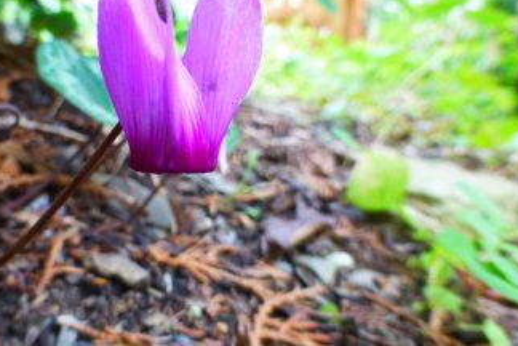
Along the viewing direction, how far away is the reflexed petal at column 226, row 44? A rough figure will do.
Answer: 10 centimeters.
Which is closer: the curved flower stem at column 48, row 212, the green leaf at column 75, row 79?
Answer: The curved flower stem.
